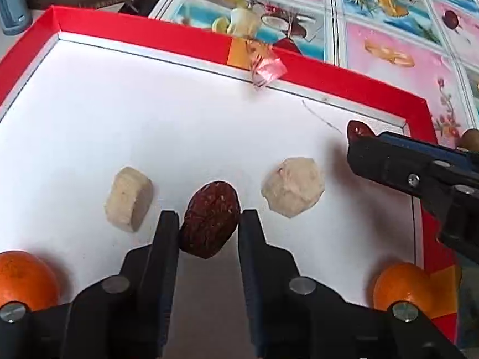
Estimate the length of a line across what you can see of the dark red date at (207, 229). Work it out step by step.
True size ~ 2.9 cm
Edges: (198, 257), (223, 181)
Size in pixels = sqrt((223 - 198)**2 + (257 - 181)**2) = 80 px
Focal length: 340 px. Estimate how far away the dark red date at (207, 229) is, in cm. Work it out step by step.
Depth = focal length * true size / size in pixels = 340 * 2.9 / 80 = 12.3 cm
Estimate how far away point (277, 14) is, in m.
0.28
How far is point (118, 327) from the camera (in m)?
0.07
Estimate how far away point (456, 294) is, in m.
0.11
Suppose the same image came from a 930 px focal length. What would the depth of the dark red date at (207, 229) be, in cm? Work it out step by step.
Depth = focal length * true size / size in pixels = 930 * 2.9 / 80 = 33.7 cm
